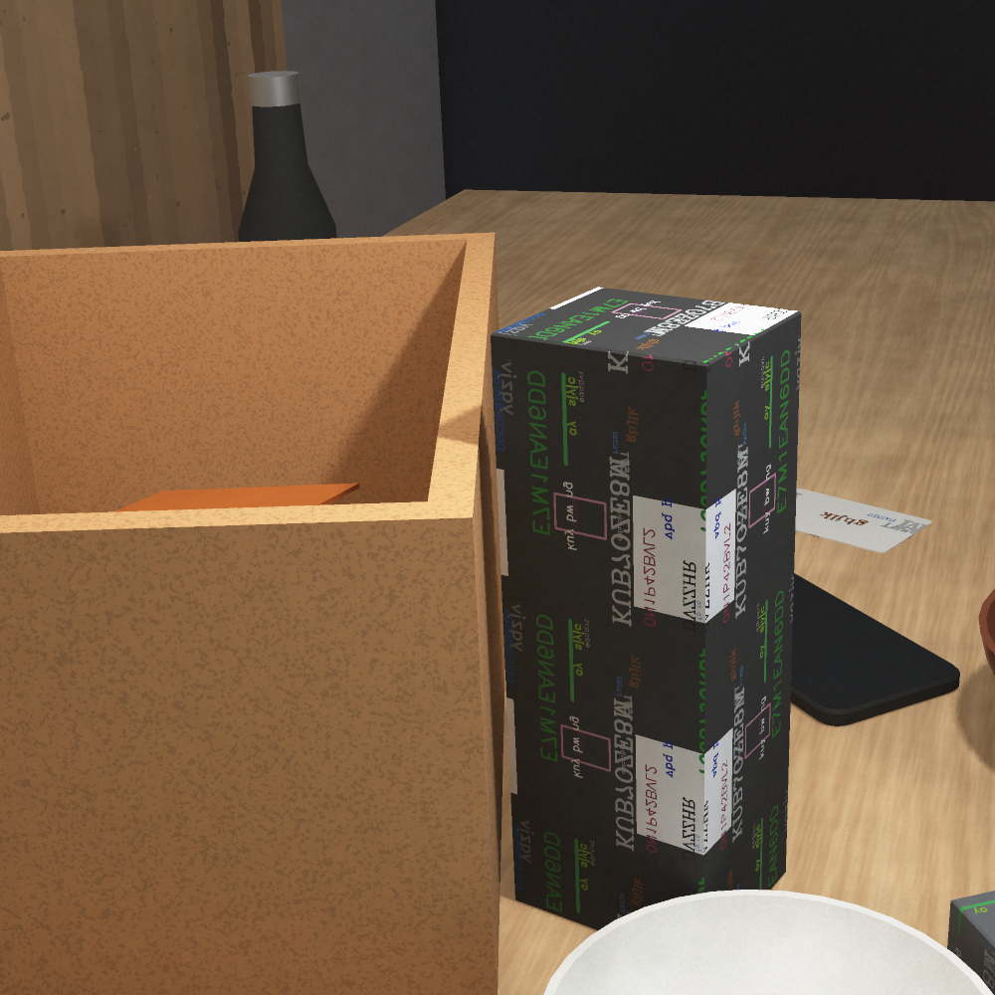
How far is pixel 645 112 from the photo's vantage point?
3.466 metres

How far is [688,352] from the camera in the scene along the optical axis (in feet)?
1.536

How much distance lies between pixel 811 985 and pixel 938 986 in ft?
0.134

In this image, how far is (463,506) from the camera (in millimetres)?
466

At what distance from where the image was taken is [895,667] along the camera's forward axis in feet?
2.320

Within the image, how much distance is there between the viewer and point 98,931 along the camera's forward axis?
0.511 meters

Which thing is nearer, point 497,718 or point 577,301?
point 577,301

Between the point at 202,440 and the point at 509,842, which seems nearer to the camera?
the point at 509,842

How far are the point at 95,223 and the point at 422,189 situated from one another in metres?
2.462

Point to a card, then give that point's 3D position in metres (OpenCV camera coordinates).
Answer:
(854, 521), at (0.194, 0.013, 0.881)

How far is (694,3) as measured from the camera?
10.814ft

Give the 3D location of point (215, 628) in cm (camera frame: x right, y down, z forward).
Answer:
(-8.2, 3.8, 47.2)

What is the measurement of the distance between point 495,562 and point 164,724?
192mm

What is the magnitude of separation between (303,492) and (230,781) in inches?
9.92

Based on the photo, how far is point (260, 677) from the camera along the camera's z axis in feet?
1.566

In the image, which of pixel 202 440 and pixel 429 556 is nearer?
pixel 429 556

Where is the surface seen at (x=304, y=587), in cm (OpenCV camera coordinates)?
(-5.5, 2.6, 46.6)

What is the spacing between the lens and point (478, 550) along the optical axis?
1.601ft
